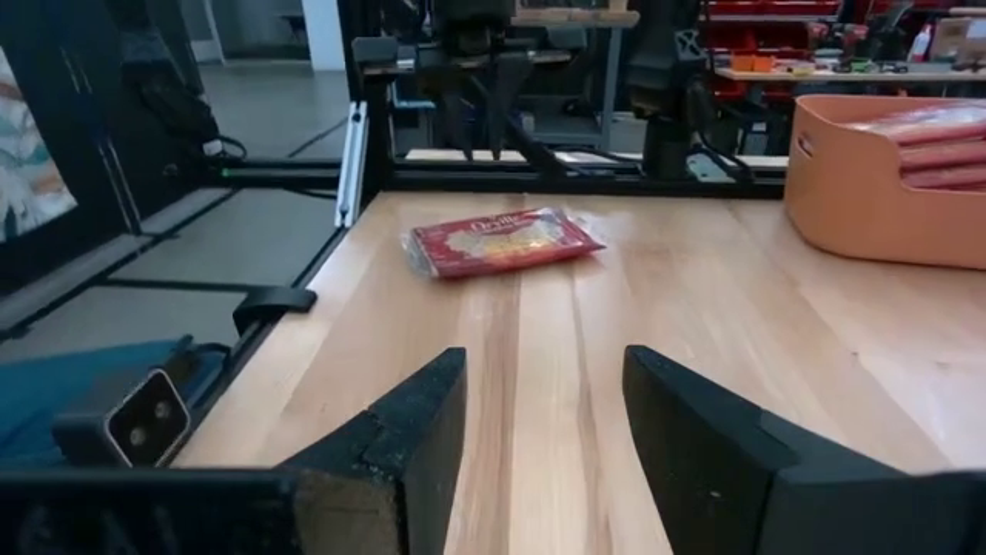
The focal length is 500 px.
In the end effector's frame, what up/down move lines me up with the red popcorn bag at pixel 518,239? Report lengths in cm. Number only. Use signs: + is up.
-7.1
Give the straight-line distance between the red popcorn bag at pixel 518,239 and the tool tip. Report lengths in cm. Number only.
35.3
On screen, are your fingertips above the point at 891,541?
yes
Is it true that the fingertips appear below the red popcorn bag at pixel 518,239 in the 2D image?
yes
